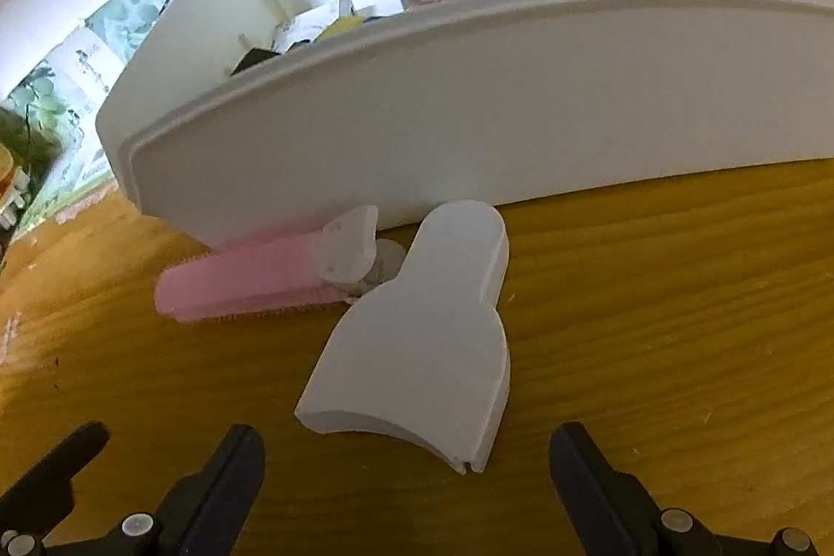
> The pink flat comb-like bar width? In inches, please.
1.1 inches.
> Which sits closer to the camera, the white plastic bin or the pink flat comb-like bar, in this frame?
The white plastic bin.
